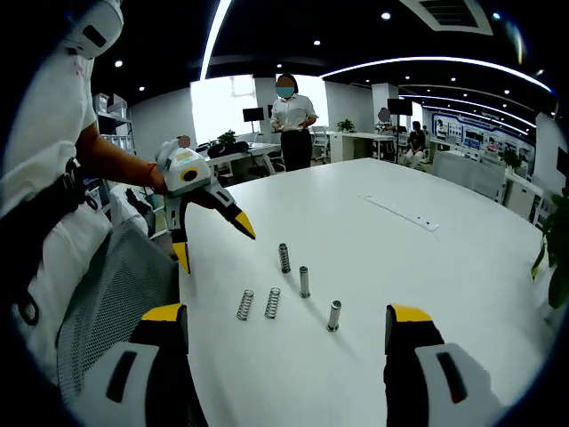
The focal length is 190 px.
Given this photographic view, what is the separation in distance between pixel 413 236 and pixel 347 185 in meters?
0.381

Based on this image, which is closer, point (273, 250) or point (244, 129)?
point (273, 250)

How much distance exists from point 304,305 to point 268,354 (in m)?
0.095

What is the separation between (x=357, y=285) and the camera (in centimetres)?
28.4

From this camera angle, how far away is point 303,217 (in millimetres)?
509

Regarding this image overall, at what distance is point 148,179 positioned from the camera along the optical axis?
0.296m

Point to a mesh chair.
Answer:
(116,285)

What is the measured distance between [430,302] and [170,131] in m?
4.971

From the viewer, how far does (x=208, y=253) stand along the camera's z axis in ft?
1.317

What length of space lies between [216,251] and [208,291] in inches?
4.84

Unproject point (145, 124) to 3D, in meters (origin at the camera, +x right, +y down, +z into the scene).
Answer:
(-3.434, -2.295, 3.094)

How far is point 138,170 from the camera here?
280mm

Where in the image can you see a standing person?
[291, 110]

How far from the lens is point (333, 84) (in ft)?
15.117

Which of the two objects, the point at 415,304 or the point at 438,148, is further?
the point at 438,148

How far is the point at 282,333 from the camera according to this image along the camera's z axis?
22.3 centimetres

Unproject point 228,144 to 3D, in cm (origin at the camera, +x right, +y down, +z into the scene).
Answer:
(-75.8, -95.7, 215.1)

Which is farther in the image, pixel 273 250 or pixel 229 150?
pixel 229 150

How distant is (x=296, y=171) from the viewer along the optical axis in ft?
3.141
